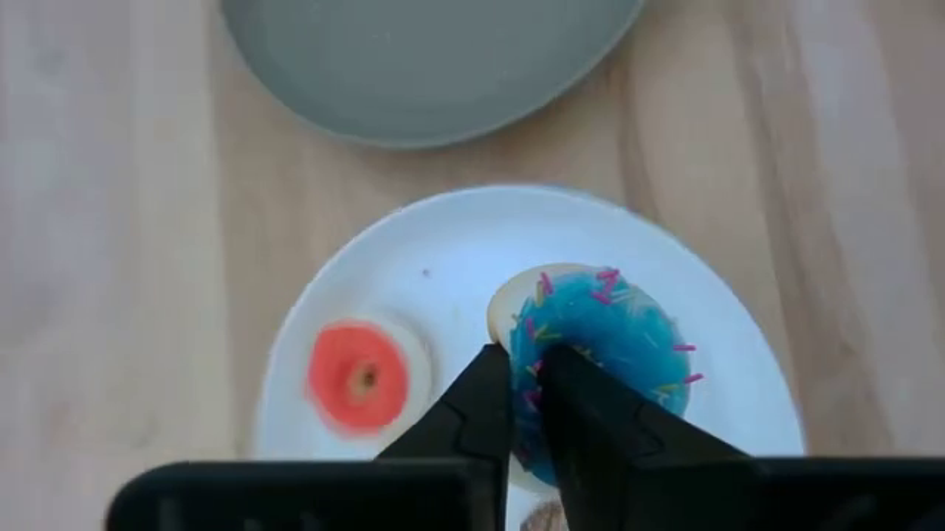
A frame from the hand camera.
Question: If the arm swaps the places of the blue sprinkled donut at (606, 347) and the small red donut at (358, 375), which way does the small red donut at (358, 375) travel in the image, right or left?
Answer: right

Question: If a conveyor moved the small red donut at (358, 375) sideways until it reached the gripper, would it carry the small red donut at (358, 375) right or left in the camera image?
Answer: right

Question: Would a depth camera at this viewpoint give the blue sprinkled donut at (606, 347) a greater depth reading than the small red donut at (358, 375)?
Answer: no

